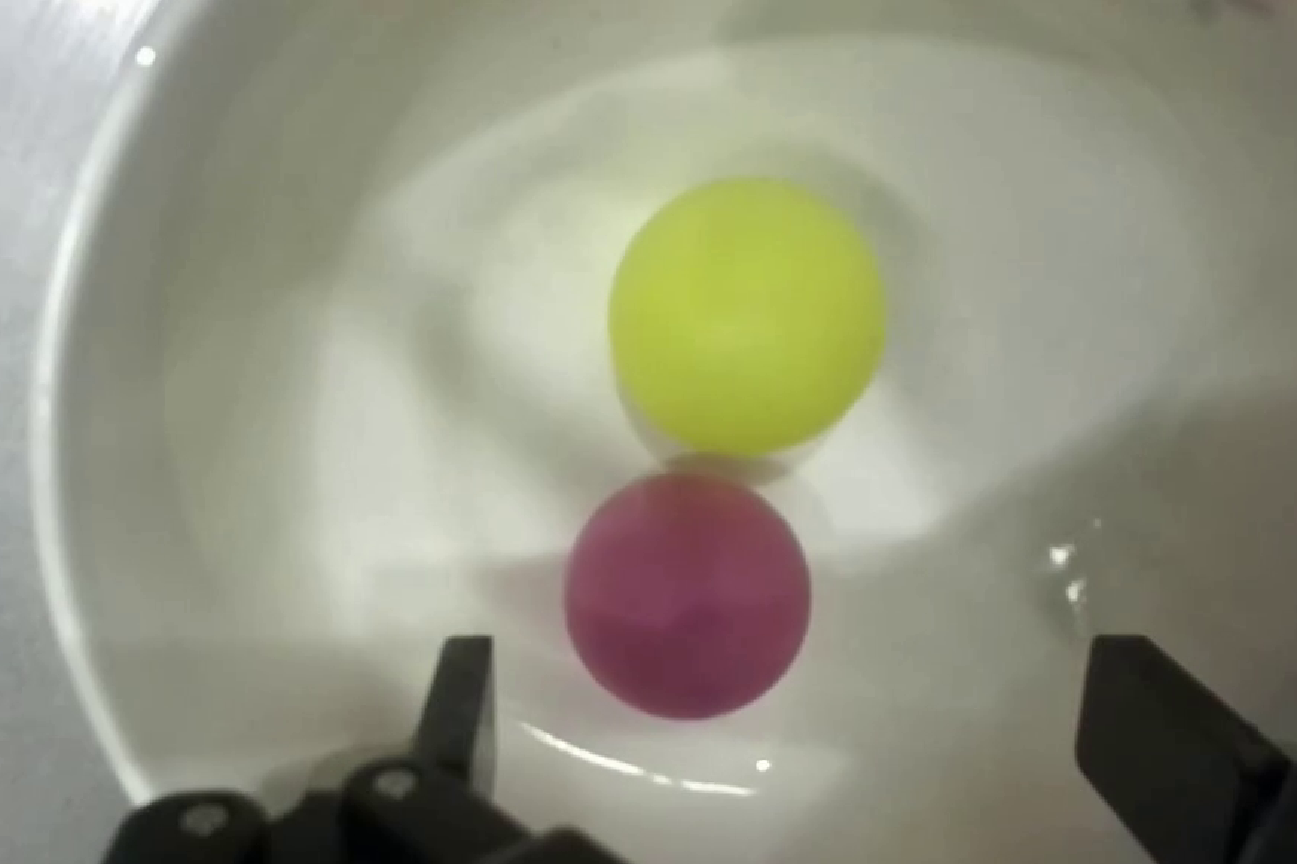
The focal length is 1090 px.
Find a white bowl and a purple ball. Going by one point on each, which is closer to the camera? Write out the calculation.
White bowl: pixel (241, 368), depth ≈ 14.8 cm
Purple ball: pixel (686, 597), depth ≈ 17.0 cm
Comparison: 14.8 < 17.0
Answer: white bowl
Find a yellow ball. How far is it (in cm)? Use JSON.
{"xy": [748, 318], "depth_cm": 14.3}
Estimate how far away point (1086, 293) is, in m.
0.167
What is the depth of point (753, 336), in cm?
14.3
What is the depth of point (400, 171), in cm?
15.4
